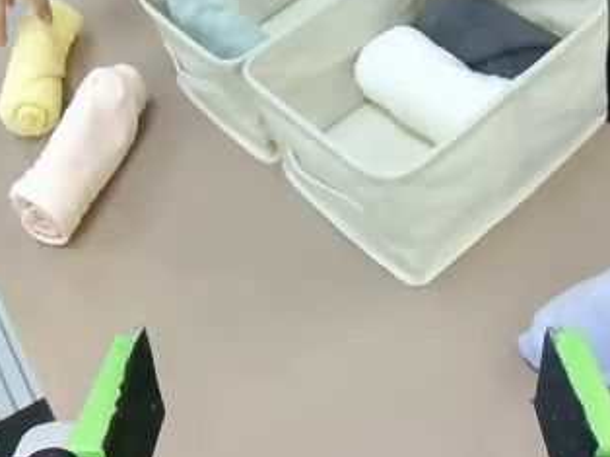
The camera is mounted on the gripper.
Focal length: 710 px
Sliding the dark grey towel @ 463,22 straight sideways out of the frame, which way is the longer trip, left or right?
left
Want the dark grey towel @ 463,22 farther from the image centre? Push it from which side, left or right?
left
